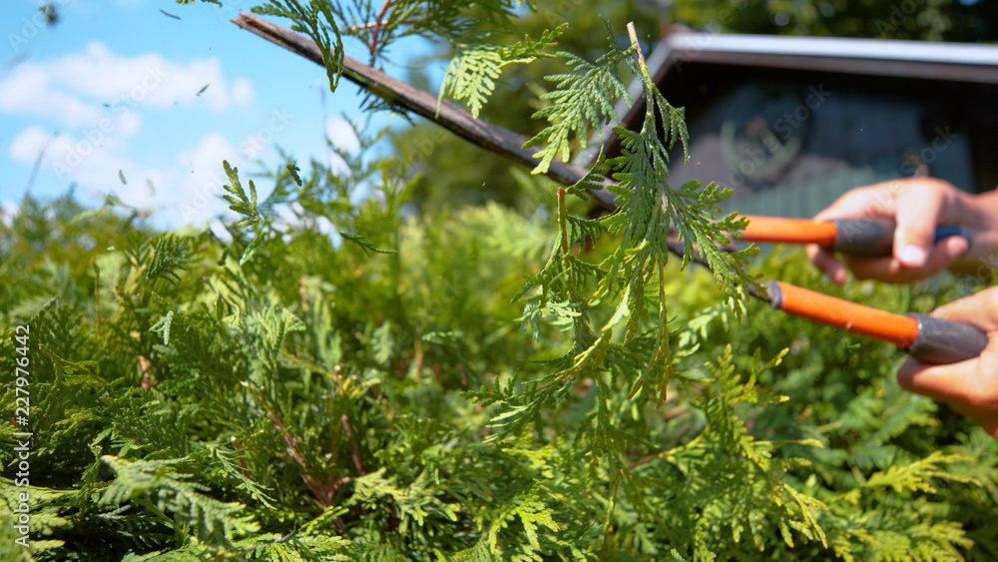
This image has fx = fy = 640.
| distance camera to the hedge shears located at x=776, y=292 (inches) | 15.1 |
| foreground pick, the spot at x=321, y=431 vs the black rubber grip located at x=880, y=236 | spot at x=321, y=431 |
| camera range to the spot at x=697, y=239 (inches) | 11.8 |
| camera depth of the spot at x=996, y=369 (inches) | 14.7 |
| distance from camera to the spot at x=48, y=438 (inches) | 12.2 |
